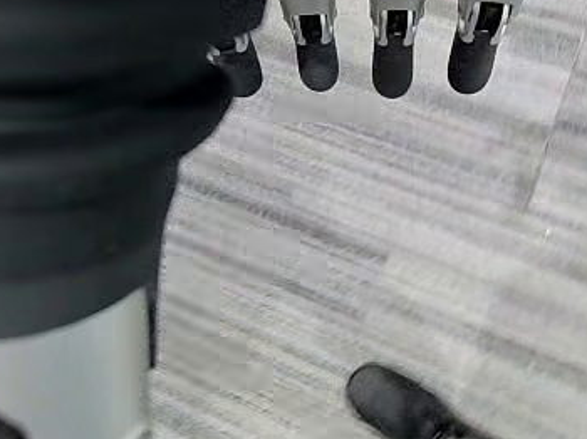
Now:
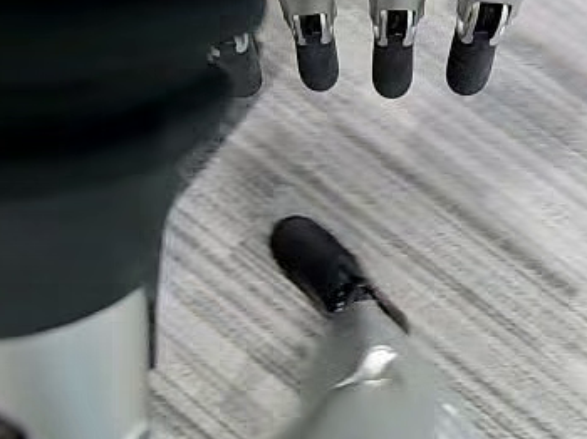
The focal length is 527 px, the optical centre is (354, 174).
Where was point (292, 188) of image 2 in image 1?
hidden
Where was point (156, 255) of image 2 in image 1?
on the gripper
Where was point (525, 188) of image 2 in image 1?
[325, 177]
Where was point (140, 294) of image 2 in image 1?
on the gripper
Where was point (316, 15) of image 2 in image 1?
on the gripper
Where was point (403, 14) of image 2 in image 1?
on the gripper
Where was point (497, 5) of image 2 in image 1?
on the gripper
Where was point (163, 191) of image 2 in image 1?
on the gripper
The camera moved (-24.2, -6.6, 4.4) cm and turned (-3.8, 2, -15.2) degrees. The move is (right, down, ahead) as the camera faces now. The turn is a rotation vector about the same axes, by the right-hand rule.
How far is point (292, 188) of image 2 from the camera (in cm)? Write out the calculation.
In image 1: hidden, so can't triangulate
Depth ≈ 60.1 cm
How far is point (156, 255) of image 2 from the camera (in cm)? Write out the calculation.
In image 1: it moves with the camera, so can't triangulate
Depth ≈ 7.7 cm
